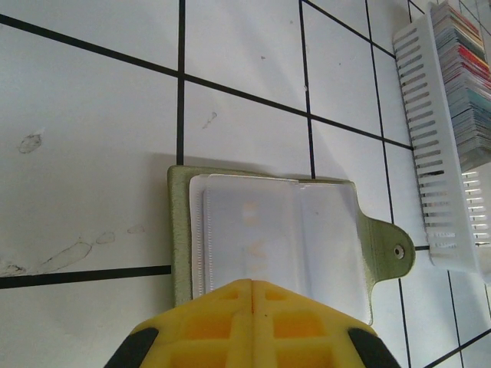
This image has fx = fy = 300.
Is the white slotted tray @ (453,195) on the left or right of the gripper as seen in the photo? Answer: right
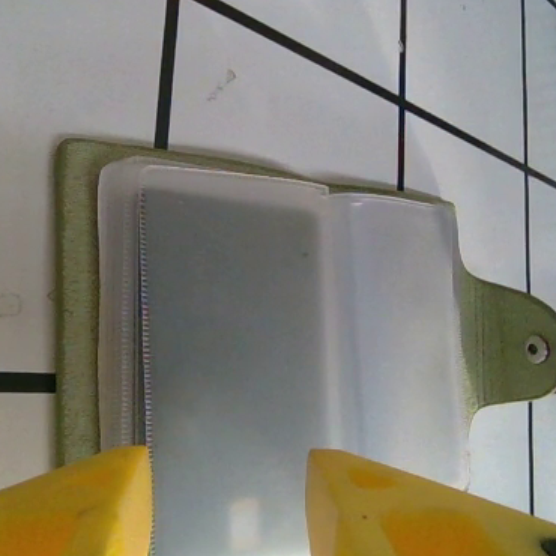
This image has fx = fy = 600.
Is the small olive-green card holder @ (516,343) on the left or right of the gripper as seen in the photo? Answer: right
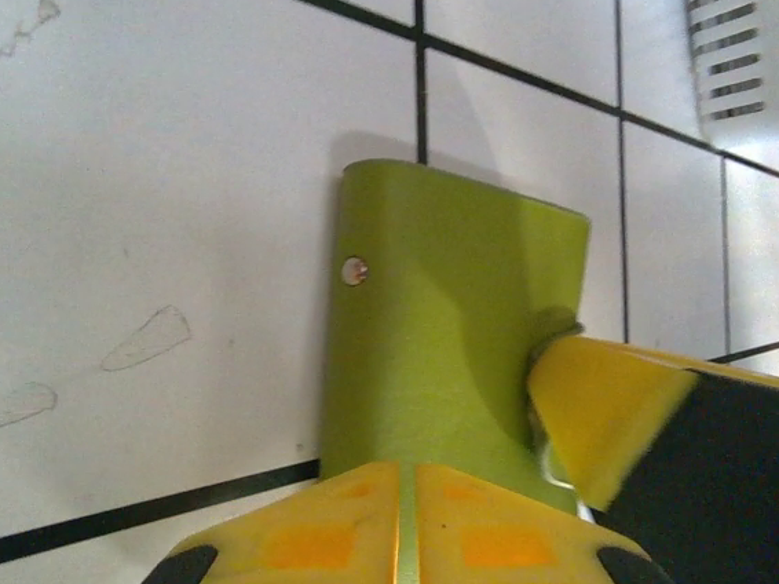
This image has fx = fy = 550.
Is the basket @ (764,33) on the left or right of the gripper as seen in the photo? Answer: right
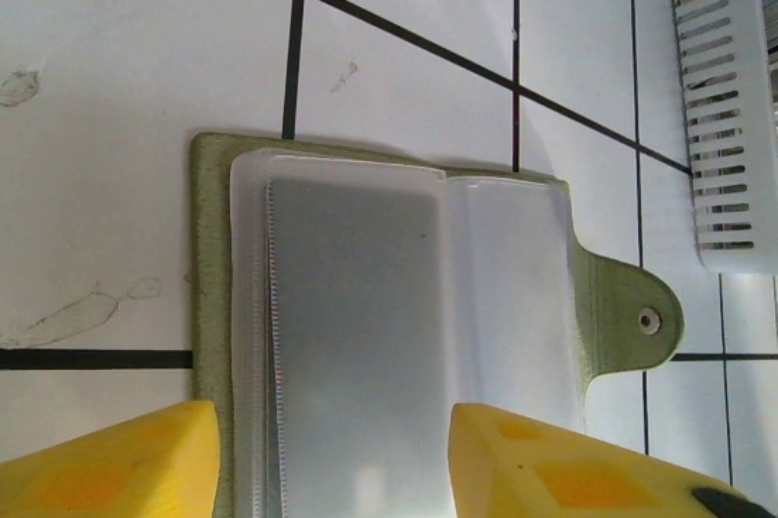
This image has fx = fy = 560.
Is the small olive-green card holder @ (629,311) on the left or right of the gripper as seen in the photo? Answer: right
